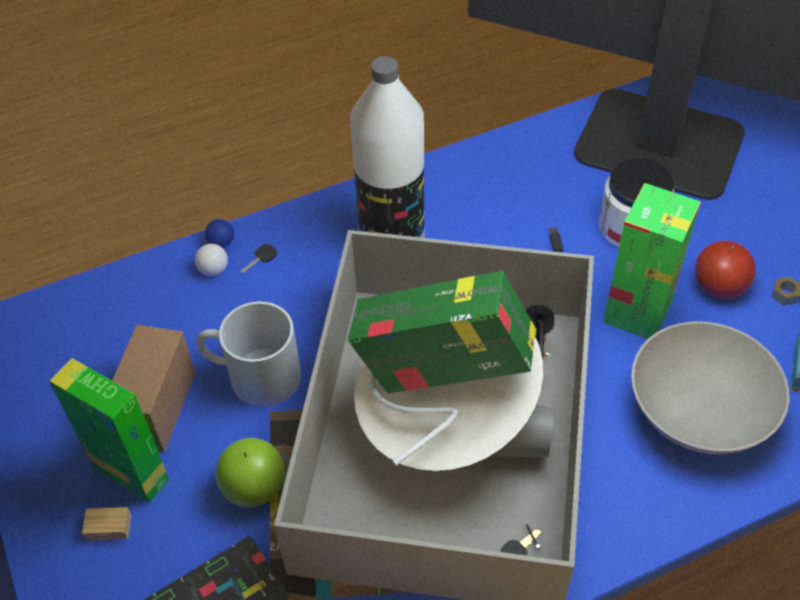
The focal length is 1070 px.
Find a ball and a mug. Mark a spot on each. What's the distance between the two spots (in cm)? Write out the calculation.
Ball: at (211, 260), depth: about 140.0 cm
Mug: at (257, 341), depth: about 133.8 cm
Difference across the image: about 12.4 cm
Depth difference = 140.0 - 133.8 = 6.2 cm
Distance = sqrt(difference across the image^2 + depth difference^2) = sqrt(12.4^2 + 6.2^2) = 13.9 cm
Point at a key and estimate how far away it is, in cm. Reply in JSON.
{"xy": [262, 256], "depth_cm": 144.7}
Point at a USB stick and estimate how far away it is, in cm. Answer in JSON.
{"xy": [555, 240], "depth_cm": 144.5}
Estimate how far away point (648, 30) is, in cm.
142.3
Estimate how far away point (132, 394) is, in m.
1.099
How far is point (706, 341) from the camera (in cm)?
130.6
